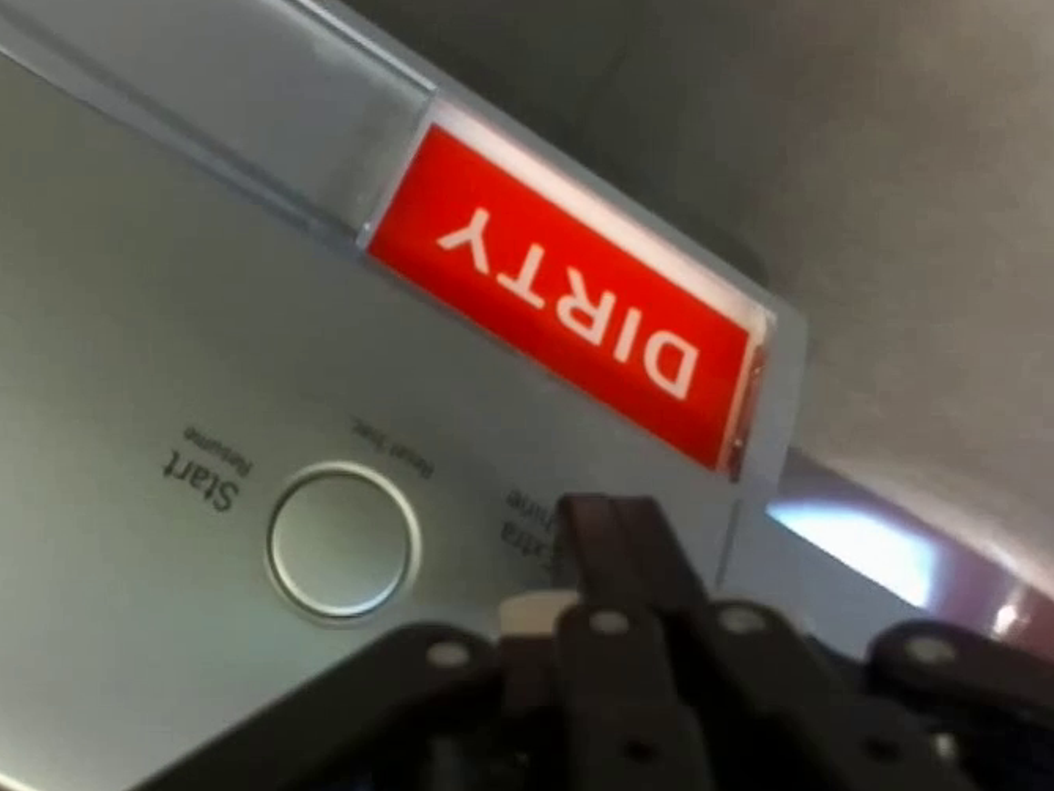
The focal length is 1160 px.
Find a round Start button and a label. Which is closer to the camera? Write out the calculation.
Round Start button: at (341, 541), depth ≈ 16.6 cm
Label: at (564, 290), depth ≈ 21.0 cm
Depths: 16.6 < 21.0
Closer to the camera: round Start button
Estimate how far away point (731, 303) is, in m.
0.23
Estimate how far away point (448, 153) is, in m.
0.21
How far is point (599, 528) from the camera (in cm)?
15.5
